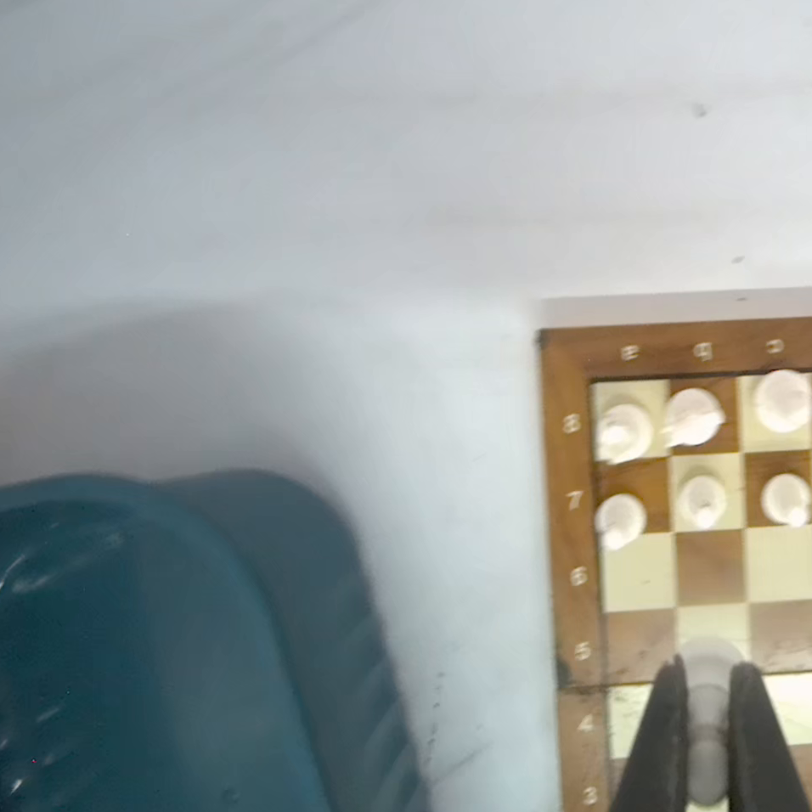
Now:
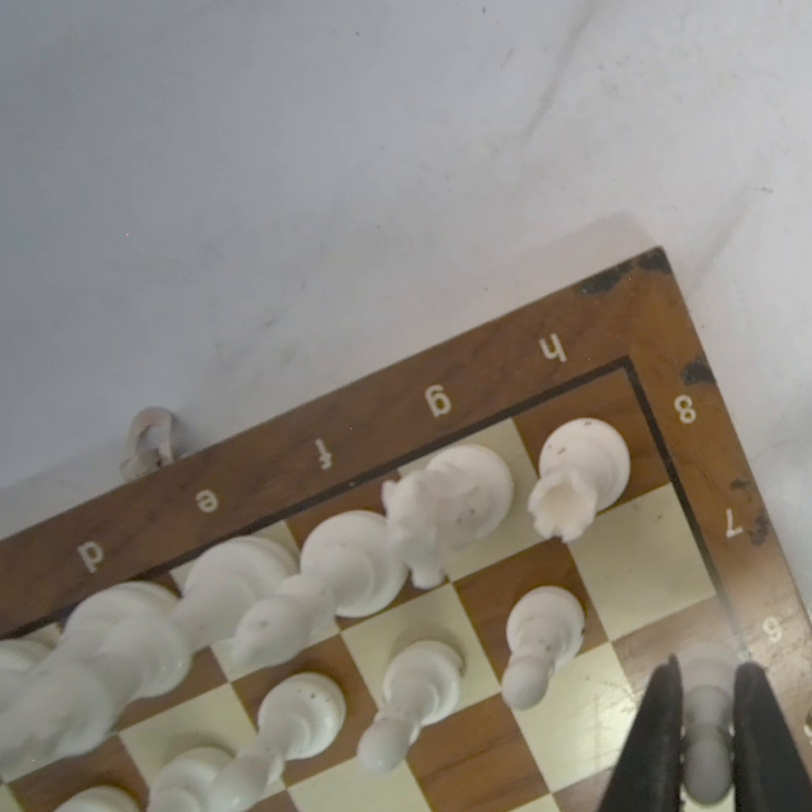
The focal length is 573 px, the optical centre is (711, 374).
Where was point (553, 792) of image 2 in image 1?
out of view
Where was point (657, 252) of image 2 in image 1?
out of view
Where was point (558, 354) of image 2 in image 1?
out of view
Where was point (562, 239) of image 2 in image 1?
out of view
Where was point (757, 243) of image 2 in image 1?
out of view
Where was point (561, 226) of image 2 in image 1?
out of view
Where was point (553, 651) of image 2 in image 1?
out of view
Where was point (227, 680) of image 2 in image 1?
out of view
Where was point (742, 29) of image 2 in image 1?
out of view
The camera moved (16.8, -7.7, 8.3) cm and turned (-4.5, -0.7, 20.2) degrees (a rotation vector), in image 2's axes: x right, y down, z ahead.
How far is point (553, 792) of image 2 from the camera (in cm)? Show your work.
Match in image 1: out of view, so can't triangulate
Estimated depth ~ 12.9 cm
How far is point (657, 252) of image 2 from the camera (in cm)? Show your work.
Match in image 1: out of view, so can't triangulate
Estimated depth ~ 11.8 cm
